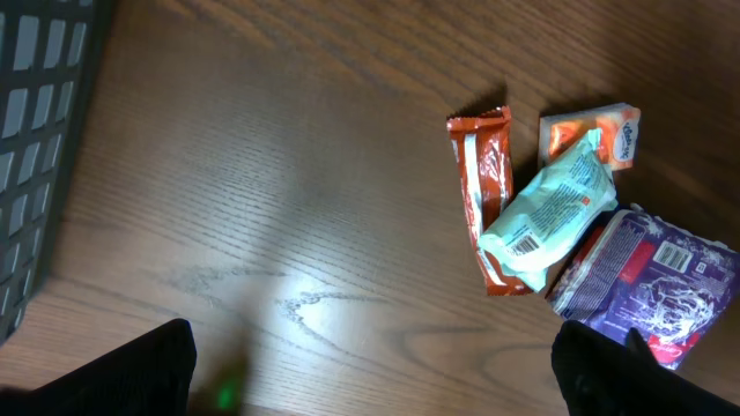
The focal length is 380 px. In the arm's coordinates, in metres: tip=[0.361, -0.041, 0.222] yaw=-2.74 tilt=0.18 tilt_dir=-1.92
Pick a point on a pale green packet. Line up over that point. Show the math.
Pale green packet: at (530, 237)
Going straight down, the gripper lands at: (337, 160)
Gap right in the picture: about 0.146 m
Gap up in the picture: about -0.051 m
Picture right, in the arm's axes = (cos(yaw), sin(yaw)) = (cos(-2.74), sin(-2.74)) = (-0.920, -0.391)
Picture up, in the arm's axes = (-sin(yaw), cos(yaw)) = (0.391, -0.920)
Move = gap right * picture right + gap up * picture up = 0.146 * (-0.920, -0.391) + (-0.051) * (0.391, -0.920) = (-0.154, -0.010) m
Goal = tip + move = (0.361, -0.041) + (-0.154, -0.010) = (0.207, -0.051) m
Length of the move = sqrt((-0.154)^2 + (-0.010)^2) = 0.154 m
Lined up before moving (within 0.02 m)? 0.154 >= 0.02, so no
